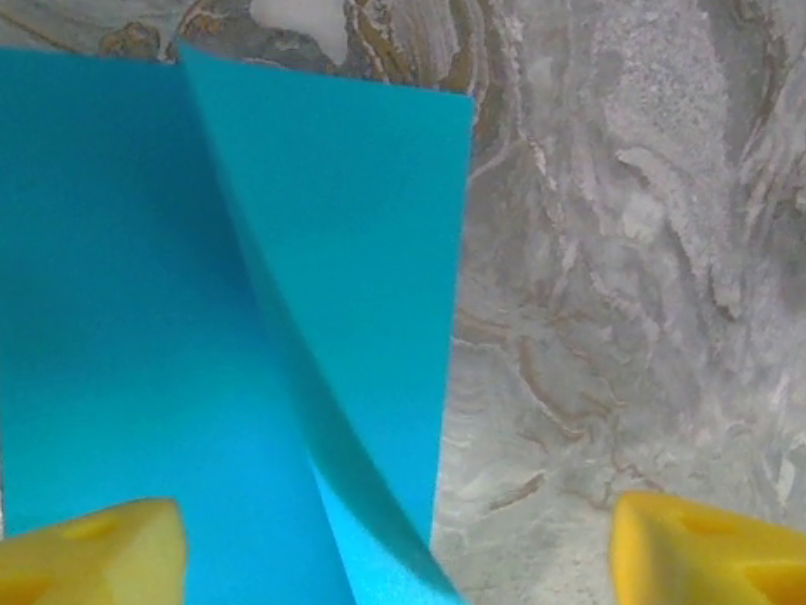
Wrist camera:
Compute the displacement from the fingertips to the blue paper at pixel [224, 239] in the end-effector frame. I need it in cm. No need to be exact.

left: 3, up: 3, forward: 4

